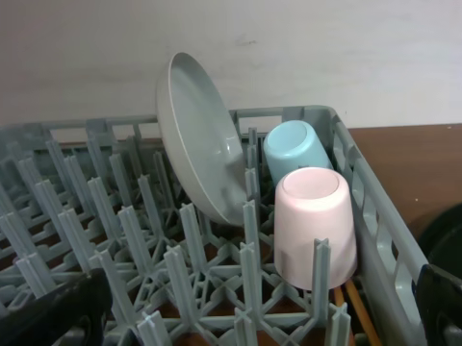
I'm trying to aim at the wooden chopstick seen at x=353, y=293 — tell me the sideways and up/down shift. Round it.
7 cm right and 13 cm down in the gripper frame.
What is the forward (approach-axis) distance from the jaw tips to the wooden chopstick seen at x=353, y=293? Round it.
12 cm from the fingertips.
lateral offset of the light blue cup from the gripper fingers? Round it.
Just about 3 cm right.
